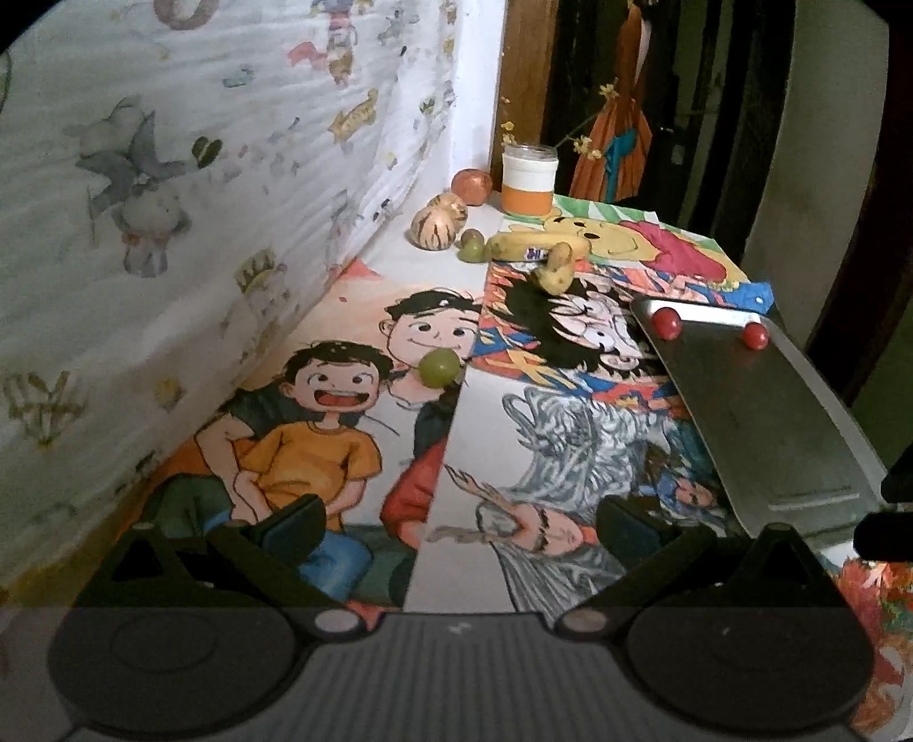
A gripper closing on the green grape needs an opening of about 31 mm.
The depth at the metal tray is 295 mm.
From the look of it, the green grape is 279 mm from the camera.
Along the camera's viewing axis, the red fruits are 358 mm out.
